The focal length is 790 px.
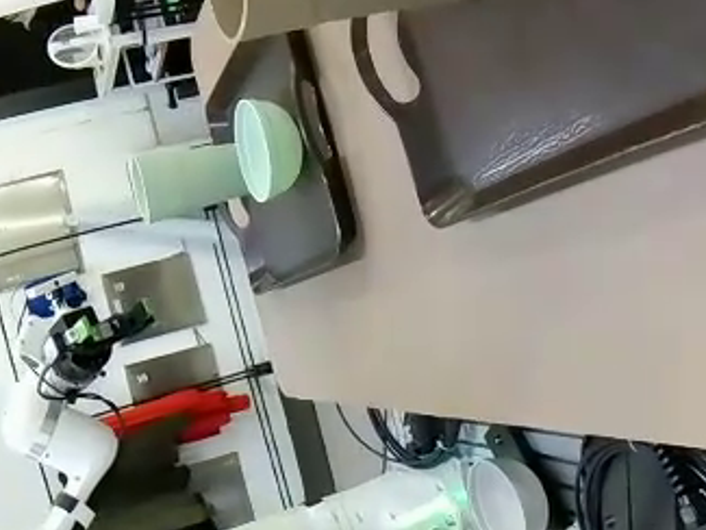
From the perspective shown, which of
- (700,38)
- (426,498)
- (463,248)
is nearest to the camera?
(700,38)

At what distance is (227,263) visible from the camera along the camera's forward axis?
4637 millimetres

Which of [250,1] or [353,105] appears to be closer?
[250,1]

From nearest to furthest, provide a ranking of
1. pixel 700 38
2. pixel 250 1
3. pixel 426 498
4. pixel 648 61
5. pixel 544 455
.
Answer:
pixel 700 38
pixel 648 61
pixel 250 1
pixel 544 455
pixel 426 498

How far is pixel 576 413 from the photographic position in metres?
0.507

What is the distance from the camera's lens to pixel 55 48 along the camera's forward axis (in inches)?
124.76

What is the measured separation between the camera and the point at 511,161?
0.511 meters

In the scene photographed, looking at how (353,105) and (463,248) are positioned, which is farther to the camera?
(353,105)

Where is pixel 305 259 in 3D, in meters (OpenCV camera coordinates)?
(-0.057, -0.007, 0.944)

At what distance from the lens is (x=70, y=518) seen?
1.036 meters

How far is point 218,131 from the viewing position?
3.716ft

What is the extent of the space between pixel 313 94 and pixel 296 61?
0.123ft

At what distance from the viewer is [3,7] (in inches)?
117.70

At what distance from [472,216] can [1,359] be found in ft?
13.528

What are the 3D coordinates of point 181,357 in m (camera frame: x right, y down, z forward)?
(-0.999, 0.528, 4.498)

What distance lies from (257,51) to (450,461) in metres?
0.573

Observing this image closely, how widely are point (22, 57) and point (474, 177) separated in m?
4.560

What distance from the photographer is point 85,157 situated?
4.408 metres

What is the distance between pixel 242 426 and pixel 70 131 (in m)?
2.041

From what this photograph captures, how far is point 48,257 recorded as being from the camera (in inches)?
167.77

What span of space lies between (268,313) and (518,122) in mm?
742

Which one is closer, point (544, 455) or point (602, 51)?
point (602, 51)

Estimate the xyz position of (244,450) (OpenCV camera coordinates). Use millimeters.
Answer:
(-648, 1105, 4590)
